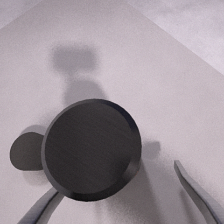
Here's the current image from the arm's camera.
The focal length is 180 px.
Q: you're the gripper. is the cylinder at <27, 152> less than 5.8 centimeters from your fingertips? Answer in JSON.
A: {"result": false}
